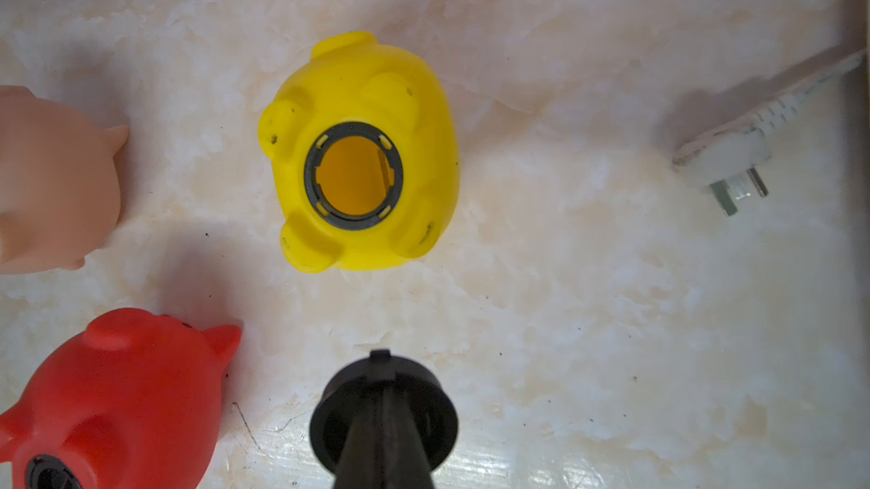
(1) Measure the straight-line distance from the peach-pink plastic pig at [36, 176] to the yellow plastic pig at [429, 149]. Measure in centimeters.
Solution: In the real scene, the peach-pink plastic pig at [36, 176] and the yellow plastic pig at [429, 149] are separated by 24.2 centimeters, point to point.
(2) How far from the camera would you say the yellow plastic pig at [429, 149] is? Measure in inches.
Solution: The distance from the camera to the yellow plastic pig at [429, 149] is 6.6 inches.
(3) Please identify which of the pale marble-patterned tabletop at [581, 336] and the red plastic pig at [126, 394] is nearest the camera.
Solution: The nearer to the camera, of the pale marble-patterned tabletop at [581, 336] and the red plastic pig at [126, 394], is the red plastic pig.
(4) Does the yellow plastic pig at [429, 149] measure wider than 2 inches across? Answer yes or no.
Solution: Yes
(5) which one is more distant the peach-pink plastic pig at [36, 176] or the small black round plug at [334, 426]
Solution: Between the peach-pink plastic pig at [36, 176] and the small black round plug at [334, 426], the object deeper in the scene is the peach-pink plastic pig.
